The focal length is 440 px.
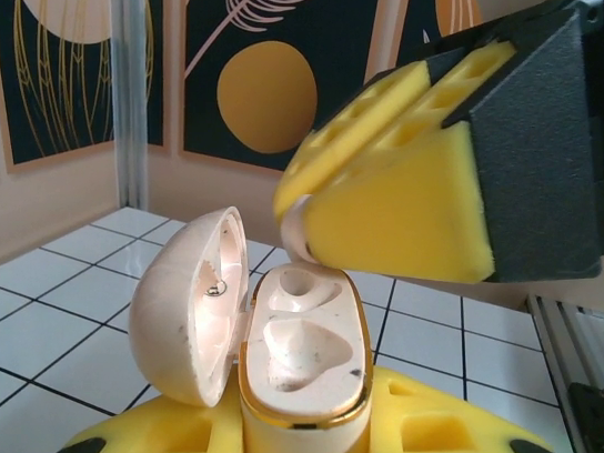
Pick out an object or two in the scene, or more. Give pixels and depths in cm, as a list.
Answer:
- pinkish-beige charging case (302,346): 8.1 cm

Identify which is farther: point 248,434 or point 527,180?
point 527,180

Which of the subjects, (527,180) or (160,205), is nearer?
(527,180)

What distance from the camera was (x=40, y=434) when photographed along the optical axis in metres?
0.355

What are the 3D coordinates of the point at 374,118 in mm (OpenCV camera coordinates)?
(20, -29, 120)

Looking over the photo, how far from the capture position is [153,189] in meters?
0.853

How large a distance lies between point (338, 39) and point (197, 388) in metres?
0.675

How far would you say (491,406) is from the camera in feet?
1.489

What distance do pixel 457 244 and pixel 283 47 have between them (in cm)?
66.7

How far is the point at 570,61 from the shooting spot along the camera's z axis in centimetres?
8.8

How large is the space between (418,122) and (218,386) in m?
0.068

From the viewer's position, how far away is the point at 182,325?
0.061 meters

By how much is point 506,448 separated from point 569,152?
0.062 metres

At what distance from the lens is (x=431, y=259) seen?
92 millimetres

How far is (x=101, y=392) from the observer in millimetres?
403

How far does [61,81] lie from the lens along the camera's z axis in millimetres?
654

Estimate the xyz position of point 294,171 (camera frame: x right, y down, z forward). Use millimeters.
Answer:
(-2, -15, 120)

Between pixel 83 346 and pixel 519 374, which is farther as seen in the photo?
pixel 519 374
